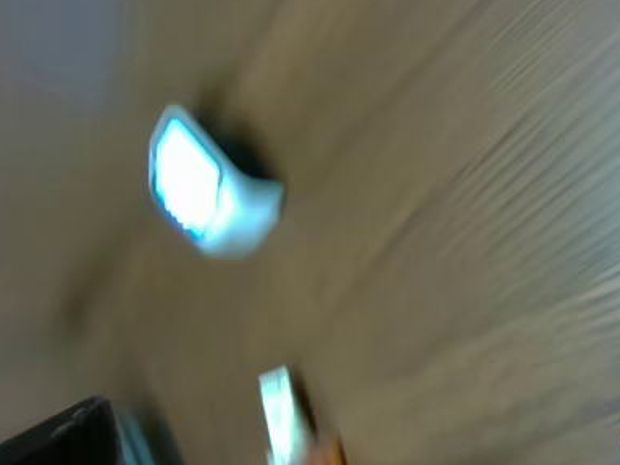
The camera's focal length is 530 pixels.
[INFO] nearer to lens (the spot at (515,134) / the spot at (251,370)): the spot at (515,134)
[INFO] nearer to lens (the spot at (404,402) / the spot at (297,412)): the spot at (404,402)
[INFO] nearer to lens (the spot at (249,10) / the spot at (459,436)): the spot at (459,436)
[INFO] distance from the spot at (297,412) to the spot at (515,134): 35.7 centimeters
